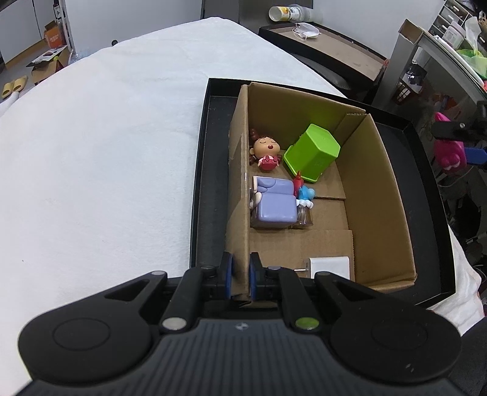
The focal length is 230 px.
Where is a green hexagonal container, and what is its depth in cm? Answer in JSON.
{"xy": [317, 149], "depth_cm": 21.5}
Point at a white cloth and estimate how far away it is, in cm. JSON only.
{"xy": [99, 146], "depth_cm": 25.0}
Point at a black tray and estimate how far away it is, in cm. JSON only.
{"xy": [420, 194], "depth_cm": 30.3}
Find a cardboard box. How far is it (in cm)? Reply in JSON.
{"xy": [359, 217], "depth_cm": 22.5}
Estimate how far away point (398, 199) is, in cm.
16.8
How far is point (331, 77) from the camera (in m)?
0.442
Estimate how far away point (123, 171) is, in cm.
23.9
